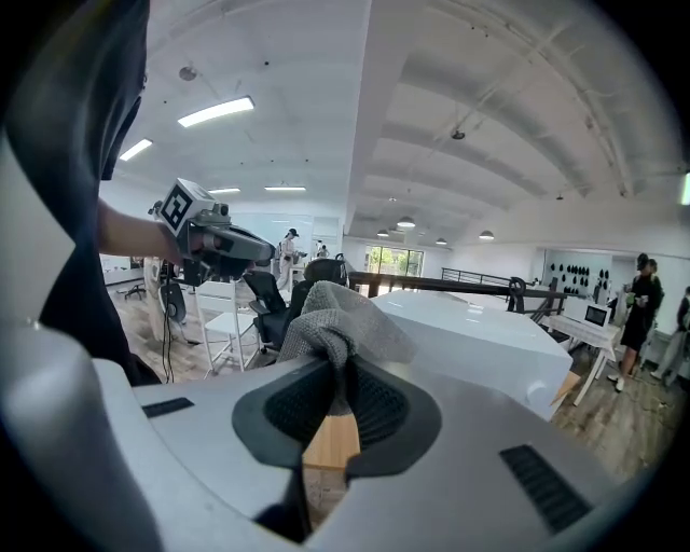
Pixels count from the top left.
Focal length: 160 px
Q1. Compare point (406,283) with point (473,212): which one is closer to the camera?
A1. point (406,283)

Q2. Estimate depth: point (340,196). Use m. Just the number.
A2. 5.08

Q3. Along the viewing direction, how far away is point (341,140), in m? Just the number.
A3. 3.07

